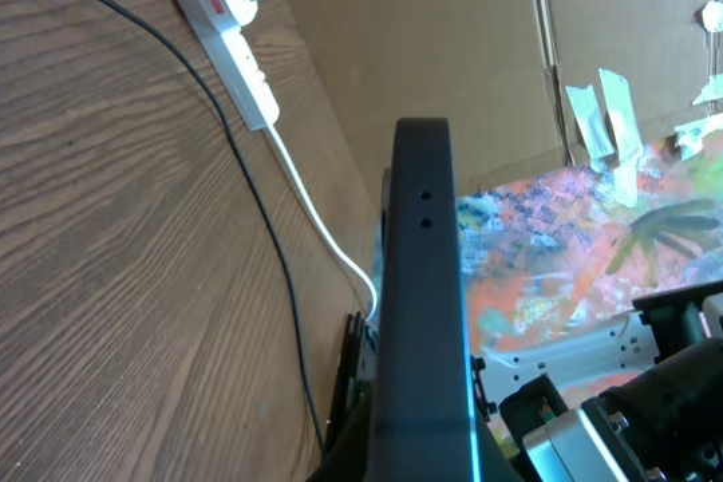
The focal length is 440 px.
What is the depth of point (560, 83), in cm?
87.2
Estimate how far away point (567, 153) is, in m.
0.95
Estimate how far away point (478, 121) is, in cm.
90.6
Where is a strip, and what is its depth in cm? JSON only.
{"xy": [581, 95], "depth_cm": 88.7}
